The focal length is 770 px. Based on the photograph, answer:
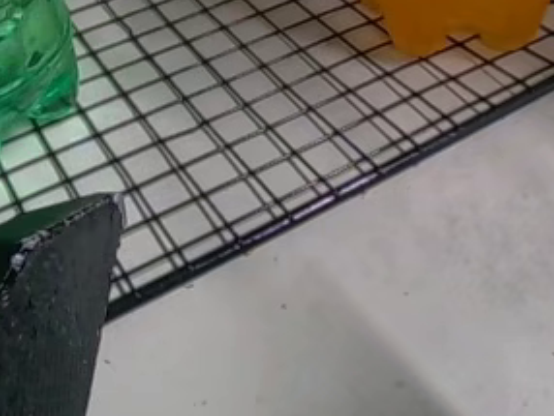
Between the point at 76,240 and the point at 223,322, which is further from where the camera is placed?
the point at 223,322

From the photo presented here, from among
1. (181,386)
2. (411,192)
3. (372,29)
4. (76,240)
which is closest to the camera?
(76,240)

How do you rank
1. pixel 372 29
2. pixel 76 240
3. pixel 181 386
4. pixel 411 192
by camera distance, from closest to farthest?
pixel 76 240, pixel 181 386, pixel 411 192, pixel 372 29

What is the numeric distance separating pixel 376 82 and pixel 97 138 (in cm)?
7.7

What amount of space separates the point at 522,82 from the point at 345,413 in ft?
0.356

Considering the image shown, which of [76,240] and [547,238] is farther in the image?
[547,238]

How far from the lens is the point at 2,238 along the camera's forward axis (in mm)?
80

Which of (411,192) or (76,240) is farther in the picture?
(411,192)

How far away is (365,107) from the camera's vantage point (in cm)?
20.2

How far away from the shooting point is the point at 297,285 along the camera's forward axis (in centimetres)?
16.3

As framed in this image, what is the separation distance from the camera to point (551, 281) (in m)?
0.157

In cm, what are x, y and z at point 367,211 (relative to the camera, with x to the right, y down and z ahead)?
(2.1, 0.1, 17.6)

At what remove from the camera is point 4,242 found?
79 millimetres

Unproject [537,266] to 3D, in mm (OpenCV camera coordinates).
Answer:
(55, 12, 161)

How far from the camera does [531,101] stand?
19.7 centimetres

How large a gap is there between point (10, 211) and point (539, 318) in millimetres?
124

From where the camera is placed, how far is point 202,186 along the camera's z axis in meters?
0.188

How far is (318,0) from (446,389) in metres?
0.139

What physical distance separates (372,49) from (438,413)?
0.377ft

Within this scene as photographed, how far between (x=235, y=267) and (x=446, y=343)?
4.8 cm

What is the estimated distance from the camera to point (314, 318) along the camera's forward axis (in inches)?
6.20

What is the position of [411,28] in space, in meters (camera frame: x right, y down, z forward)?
(0.037, -0.050, 0.207)

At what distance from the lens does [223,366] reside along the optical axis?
0.152 m
